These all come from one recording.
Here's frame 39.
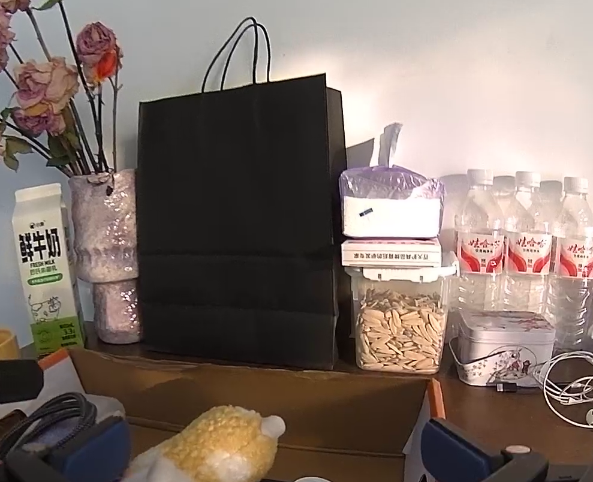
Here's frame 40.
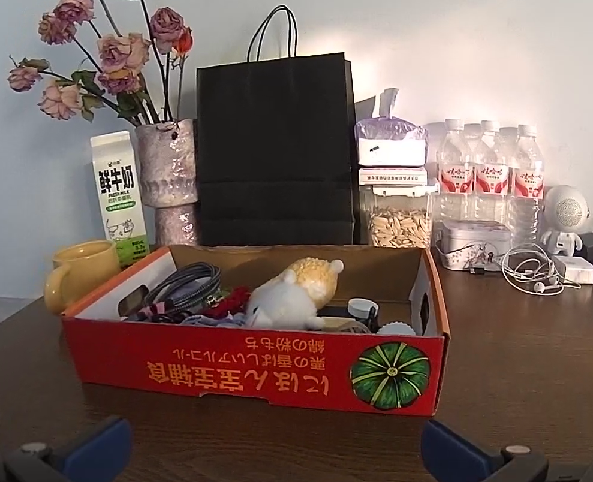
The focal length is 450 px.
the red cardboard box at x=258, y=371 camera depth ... 33 cm
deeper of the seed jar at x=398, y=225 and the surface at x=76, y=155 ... The surface at x=76, y=155
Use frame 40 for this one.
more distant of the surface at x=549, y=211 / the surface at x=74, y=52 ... The surface at x=74, y=52
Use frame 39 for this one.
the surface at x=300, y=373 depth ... 32 cm
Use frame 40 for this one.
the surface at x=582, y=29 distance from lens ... 61 cm
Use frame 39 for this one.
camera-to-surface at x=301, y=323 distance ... 50 cm
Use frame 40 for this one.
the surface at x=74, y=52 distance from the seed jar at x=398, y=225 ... 77 cm
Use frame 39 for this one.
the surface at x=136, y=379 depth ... 36 cm
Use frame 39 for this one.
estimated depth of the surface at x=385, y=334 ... 47 cm
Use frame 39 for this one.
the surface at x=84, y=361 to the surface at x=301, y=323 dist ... 24 cm
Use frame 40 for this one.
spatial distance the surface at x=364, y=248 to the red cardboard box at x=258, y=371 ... 24 cm
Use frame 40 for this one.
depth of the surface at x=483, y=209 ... 70 cm
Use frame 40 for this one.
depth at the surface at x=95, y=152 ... 70 cm
